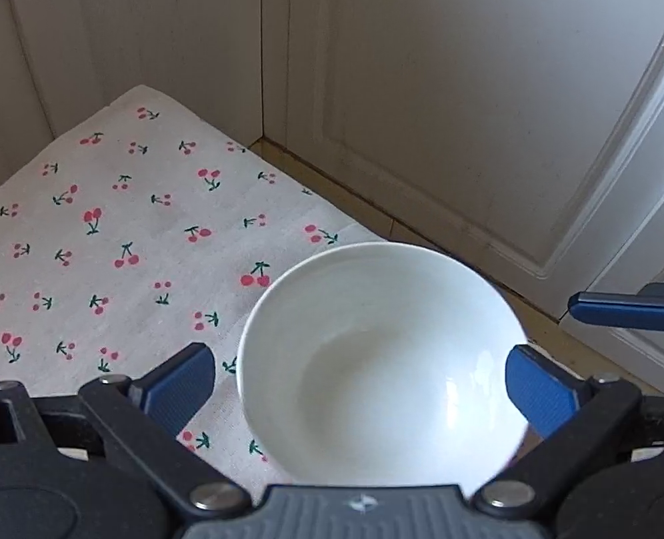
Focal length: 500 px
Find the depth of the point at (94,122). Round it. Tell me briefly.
About 30 cm.
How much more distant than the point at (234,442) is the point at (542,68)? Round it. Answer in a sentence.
It's 29 cm farther away.
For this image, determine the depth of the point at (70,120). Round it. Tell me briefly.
Roughly 54 cm.
